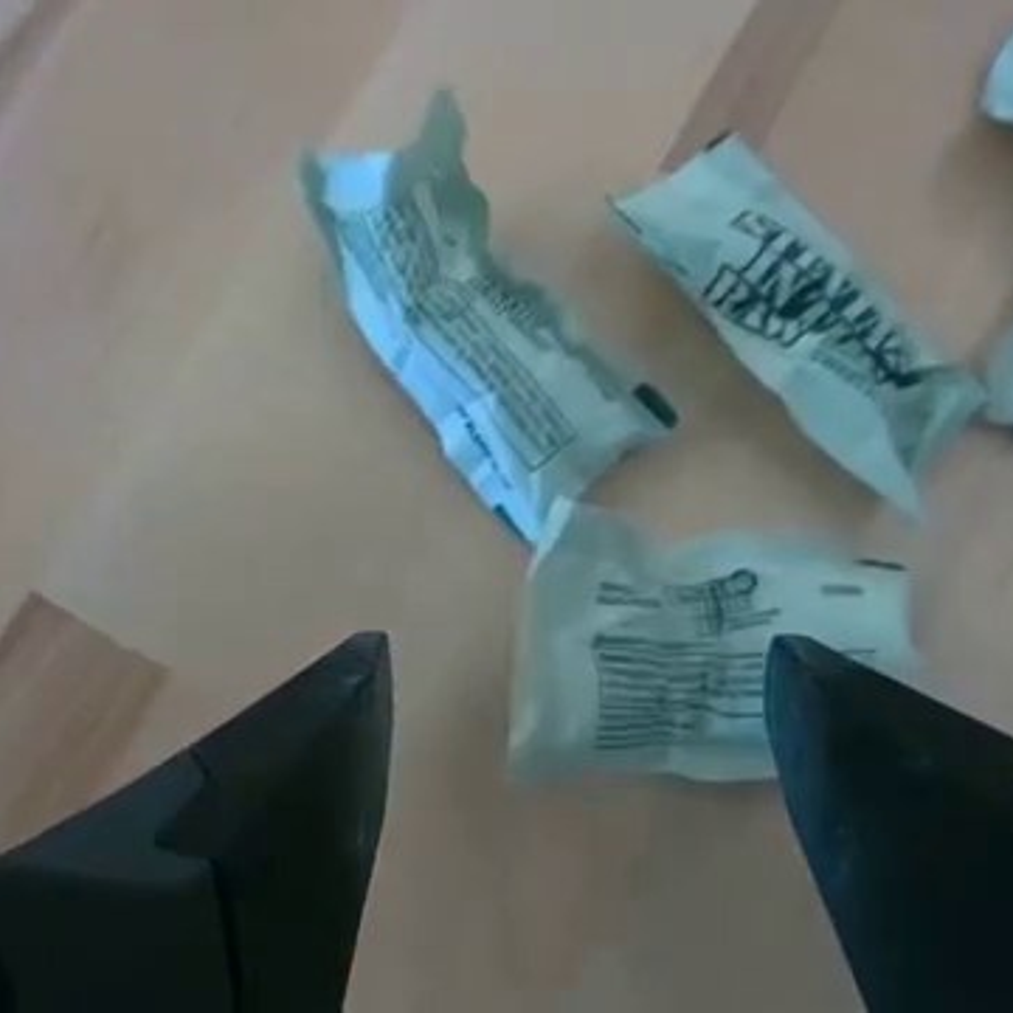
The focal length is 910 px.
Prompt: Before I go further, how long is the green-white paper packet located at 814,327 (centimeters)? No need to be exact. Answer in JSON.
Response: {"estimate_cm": 5}

